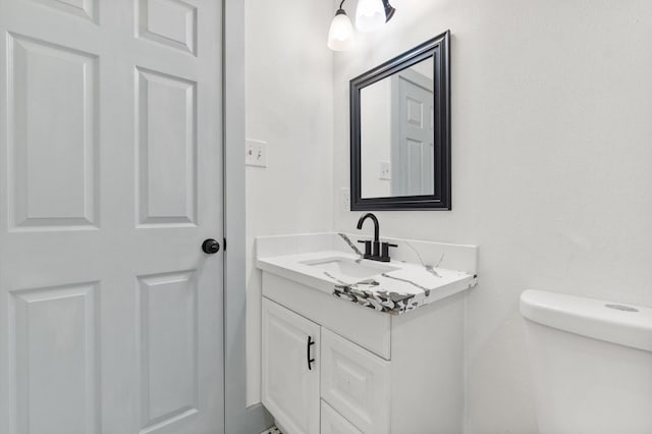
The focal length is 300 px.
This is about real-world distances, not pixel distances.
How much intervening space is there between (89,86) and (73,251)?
1.74 feet

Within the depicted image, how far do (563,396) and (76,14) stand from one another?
69.1 inches

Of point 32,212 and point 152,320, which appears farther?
point 152,320

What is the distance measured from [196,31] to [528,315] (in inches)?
58.1

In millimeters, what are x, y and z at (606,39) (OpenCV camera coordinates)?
(741, -469, 790)

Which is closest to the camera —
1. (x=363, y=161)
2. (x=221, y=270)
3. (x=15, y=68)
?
(x=15, y=68)

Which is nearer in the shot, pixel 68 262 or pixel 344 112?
pixel 68 262

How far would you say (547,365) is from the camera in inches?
29.9

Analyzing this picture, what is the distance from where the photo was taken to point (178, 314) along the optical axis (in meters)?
1.14

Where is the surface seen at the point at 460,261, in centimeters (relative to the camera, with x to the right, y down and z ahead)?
(49, 16, 108)

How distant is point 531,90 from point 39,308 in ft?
5.39

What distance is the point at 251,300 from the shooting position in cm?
133

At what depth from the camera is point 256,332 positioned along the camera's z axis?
1.35 m

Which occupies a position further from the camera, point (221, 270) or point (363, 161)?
point (363, 161)

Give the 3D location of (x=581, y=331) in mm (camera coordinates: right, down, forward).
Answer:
(598, 268, 701)

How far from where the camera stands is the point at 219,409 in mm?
1237

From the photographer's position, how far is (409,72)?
1.26 m

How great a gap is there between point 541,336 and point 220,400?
1.19m

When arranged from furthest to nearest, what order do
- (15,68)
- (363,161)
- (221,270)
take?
(363,161), (221,270), (15,68)

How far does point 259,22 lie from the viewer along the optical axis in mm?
1341

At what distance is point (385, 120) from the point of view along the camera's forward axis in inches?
54.3

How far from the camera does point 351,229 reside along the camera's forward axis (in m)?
1.54

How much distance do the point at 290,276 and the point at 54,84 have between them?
37.9 inches
